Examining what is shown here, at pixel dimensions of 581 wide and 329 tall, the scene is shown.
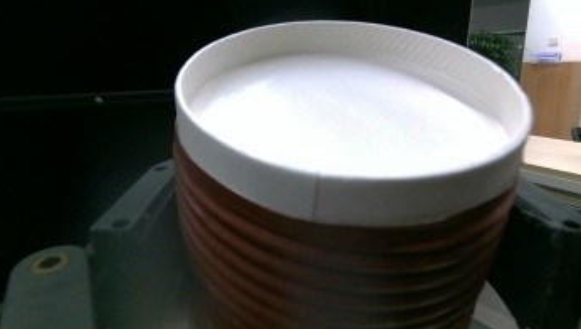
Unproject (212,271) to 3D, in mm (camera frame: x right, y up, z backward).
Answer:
(-14, -19, -66)

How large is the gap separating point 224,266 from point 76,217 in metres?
1.29

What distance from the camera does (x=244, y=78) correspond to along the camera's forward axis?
8.6 centimetres

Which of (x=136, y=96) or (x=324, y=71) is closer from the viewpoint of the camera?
(x=324, y=71)

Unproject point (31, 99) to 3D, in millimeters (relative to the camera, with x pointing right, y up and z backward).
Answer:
(-741, 185, -1032)

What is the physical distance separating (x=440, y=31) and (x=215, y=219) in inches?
53.33

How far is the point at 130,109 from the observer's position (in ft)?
3.81

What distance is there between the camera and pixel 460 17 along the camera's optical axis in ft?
3.82

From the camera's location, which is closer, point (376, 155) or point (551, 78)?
point (376, 155)

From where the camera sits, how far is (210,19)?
123.0 centimetres

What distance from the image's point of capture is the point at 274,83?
0.281 feet

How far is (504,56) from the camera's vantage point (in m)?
3.96

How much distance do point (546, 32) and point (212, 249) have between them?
489.9cm

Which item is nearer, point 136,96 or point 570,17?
point 136,96

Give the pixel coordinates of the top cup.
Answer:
(348, 207)

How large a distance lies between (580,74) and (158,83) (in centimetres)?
403.9

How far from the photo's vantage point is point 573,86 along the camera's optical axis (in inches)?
136.58

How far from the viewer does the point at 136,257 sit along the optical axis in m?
0.07
